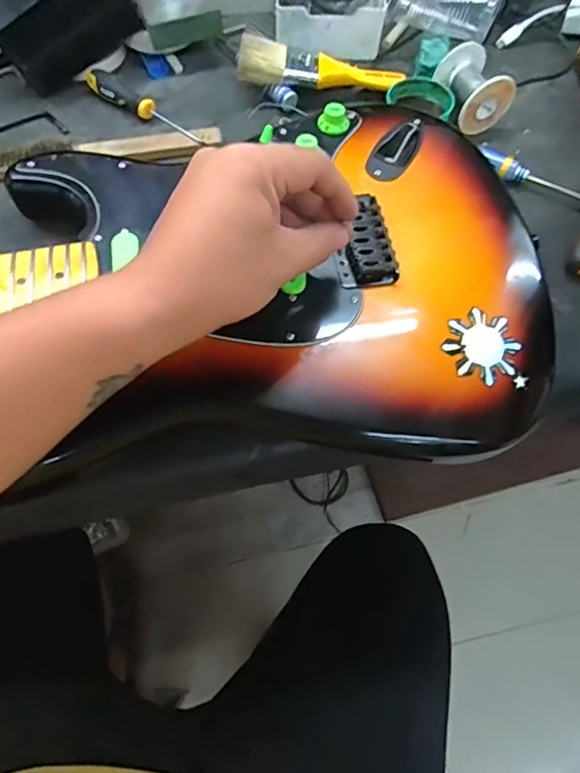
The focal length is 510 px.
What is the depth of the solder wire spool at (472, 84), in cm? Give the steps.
Endpoints: (443, 57), (500, 119)
True size ≈ 7.9 cm
Size in pixels = sqrt((500 - 443)^2 + (119 - 57)^2) = 84 px
Depth = focal length * true size / size in pixels = 510 * 7.9 / 84 = 48.0 cm
